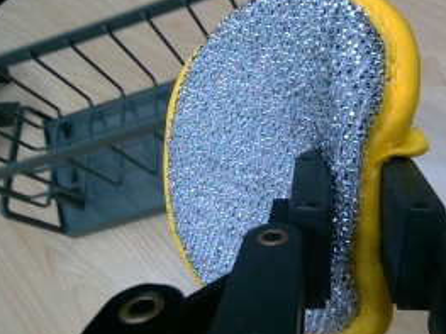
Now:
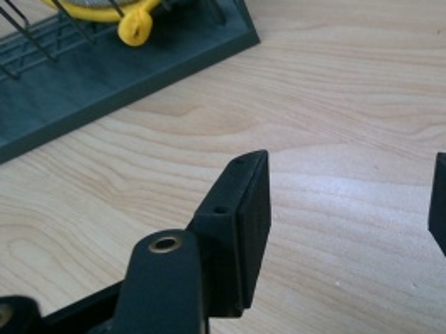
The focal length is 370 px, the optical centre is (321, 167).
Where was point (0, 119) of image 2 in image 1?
[97, 192]
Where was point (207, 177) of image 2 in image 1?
hidden
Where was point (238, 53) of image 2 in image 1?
hidden
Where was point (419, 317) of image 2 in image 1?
out of view
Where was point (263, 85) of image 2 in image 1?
hidden
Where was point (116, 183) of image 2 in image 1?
hidden
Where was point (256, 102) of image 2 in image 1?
hidden
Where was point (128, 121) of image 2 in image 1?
hidden
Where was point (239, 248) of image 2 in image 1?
on the gripper
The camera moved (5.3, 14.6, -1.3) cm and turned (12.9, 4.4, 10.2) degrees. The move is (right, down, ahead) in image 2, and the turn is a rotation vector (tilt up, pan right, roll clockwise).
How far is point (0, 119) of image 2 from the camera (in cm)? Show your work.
In image 1: (97, 192)
Lens distortion: small
Corrected for the turn = (97, 192) rotated by (-12.9, -4.4, -10.2) degrees = (59, 329)
Disparity in y = 329 - 119 = 210 px
Pixels from centre = 329 - 167 = 162 px
Depth = (focal length × move down - pixels from centre × move ahead) / disparity = (370 × 14.6 - 162 × (-1.3)) / 210 = (5402 - (-210.6)) / 210 = 5612.6 / 210 = 26.7 cm
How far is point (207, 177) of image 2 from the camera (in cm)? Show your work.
In image 1: hidden, so can't triangulate
Depth by eye ≈ 21.6 cm
